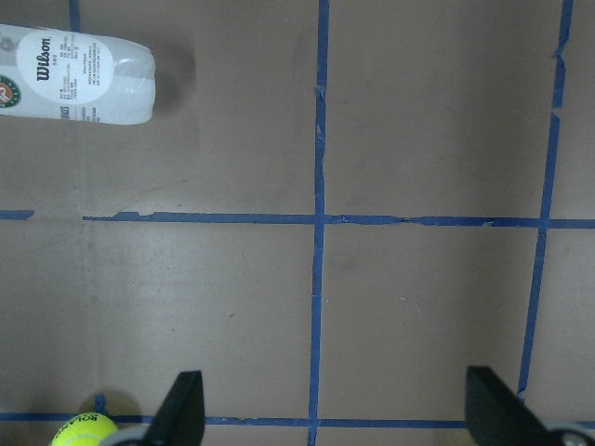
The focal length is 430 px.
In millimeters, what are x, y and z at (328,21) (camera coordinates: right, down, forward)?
(25, -192, 416)

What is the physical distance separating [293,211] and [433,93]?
184 millimetres

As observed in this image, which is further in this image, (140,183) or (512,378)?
(512,378)

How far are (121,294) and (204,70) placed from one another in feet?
0.832

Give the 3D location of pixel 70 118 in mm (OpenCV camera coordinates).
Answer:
(-206, -90, 378)

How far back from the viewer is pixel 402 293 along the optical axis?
467mm

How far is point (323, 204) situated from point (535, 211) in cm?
22.3

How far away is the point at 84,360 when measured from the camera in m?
0.481

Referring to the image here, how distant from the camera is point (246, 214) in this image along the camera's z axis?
450mm

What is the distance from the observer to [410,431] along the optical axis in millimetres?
498

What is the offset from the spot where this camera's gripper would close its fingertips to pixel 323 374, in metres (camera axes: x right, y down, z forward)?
(0.013, 0.115, 0.325)

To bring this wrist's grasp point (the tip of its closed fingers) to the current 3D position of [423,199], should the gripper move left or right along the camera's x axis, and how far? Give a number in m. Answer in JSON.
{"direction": "right", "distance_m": 0.115}

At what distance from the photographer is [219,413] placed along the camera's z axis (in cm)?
49.3

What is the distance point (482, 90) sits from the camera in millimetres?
428

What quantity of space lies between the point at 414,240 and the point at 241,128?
8.44 inches

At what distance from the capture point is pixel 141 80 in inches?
14.19

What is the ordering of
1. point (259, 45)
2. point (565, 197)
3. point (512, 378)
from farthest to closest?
point (512, 378), point (565, 197), point (259, 45)

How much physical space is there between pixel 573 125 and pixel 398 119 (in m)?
0.178

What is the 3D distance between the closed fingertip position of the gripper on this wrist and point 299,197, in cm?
30.0

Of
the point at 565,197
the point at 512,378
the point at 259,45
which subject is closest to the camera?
the point at 259,45

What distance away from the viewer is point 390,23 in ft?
1.366

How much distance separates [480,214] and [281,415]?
31.6 centimetres

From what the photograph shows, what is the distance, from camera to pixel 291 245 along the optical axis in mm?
457

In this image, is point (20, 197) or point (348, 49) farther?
point (20, 197)

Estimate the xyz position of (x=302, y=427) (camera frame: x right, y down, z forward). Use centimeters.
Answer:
(-0.1, 24.1, 49.7)

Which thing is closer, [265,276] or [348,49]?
[348,49]

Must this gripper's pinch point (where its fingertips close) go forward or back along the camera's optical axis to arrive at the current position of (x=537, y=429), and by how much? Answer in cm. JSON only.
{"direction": "back", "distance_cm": 5.0}
